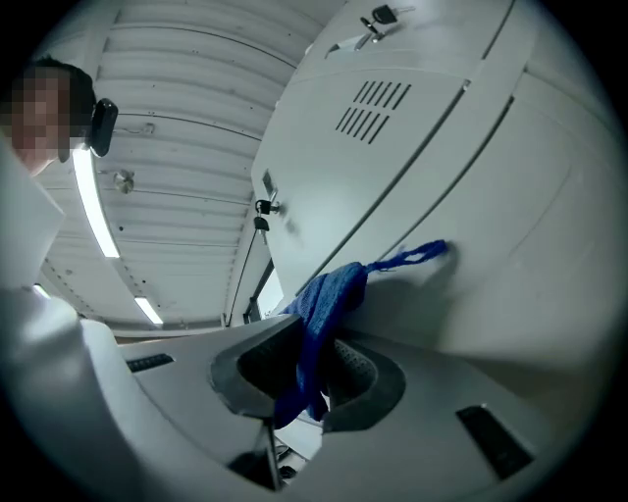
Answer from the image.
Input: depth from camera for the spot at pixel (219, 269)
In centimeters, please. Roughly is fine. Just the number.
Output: 222
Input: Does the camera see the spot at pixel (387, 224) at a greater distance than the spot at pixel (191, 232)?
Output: No
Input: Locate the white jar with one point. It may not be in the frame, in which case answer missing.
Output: missing
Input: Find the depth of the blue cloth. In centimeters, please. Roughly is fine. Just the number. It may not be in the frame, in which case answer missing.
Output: 8
